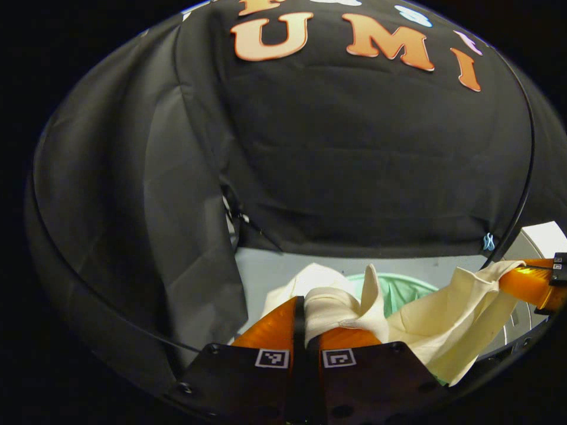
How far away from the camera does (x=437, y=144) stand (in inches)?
19.81

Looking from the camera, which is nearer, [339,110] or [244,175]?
[339,110]

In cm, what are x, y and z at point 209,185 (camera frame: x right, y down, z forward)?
(-30.1, -12.6, 72.3)

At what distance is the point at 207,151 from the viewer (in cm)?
69.0

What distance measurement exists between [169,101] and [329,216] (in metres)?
0.95

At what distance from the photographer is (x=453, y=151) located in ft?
1.55

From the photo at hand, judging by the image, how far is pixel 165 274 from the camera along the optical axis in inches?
22.13

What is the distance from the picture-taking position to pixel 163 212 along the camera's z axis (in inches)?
22.56

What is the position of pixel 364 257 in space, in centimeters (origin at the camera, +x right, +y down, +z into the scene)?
(44.7, 28.9, 96.0)

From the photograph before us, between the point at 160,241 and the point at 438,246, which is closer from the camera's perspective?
the point at 160,241

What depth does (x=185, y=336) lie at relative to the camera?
0.56m

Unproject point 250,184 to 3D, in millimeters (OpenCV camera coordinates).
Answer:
(-160, -150, 877)

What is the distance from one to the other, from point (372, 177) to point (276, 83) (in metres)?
0.59

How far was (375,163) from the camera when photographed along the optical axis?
0.70 meters

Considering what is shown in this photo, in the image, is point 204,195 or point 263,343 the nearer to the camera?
point 263,343

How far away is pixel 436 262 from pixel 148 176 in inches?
54.86

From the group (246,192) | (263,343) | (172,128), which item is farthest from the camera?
(246,192)

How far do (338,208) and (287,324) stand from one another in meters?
0.85

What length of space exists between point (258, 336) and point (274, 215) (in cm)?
91.1

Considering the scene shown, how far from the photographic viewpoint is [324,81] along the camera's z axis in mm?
525

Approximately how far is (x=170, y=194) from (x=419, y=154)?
960 mm

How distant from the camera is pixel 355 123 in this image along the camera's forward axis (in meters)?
0.62

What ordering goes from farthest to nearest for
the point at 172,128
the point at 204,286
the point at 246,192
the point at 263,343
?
the point at 246,192
the point at 204,286
the point at 172,128
the point at 263,343
